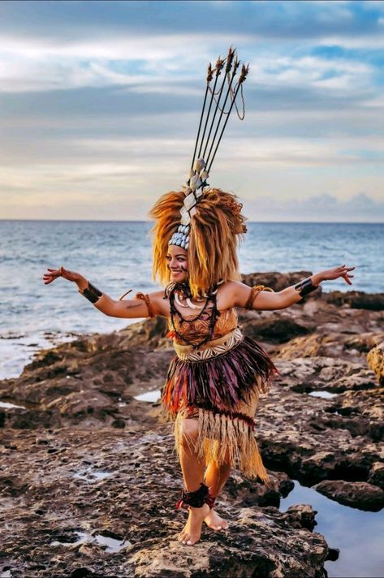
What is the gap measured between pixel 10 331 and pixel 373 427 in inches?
457

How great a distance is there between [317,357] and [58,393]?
8.88ft

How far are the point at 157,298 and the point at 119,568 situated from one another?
1.45 meters

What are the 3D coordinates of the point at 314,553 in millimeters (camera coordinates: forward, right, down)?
(4137, 668, 1440)

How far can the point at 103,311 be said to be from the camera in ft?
14.1

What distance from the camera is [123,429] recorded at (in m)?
6.18

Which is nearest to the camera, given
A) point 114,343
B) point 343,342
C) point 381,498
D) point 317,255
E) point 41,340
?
point 381,498

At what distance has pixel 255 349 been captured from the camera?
4.36m

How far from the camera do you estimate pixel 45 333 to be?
16125 mm

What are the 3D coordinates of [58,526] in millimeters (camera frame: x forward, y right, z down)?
(4285, -756, 1340)

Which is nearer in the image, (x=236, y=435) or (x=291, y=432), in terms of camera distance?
(x=236, y=435)

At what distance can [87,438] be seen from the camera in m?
5.72

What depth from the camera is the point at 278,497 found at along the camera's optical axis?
5.03 metres

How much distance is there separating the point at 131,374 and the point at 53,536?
4.19 meters

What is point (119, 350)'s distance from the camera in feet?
29.6

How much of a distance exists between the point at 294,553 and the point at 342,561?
524mm

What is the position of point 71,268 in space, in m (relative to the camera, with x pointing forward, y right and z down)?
(36.94, -5.85, -1.01)

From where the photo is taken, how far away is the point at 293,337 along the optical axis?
10.1 metres

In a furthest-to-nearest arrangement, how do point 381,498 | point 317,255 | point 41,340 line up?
point 317,255
point 41,340
point 381,498

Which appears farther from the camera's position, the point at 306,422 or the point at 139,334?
the point at 139,334

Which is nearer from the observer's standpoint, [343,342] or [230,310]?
[230,310]

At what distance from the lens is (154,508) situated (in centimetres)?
448

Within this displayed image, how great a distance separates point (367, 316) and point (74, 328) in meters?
7.48
